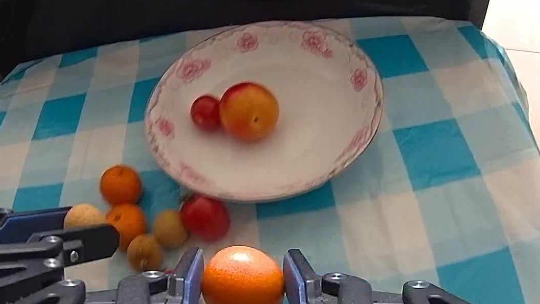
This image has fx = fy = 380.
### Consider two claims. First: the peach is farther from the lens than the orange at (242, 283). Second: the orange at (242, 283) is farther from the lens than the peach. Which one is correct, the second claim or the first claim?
the first claim

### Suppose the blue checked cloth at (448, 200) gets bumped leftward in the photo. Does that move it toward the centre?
yes

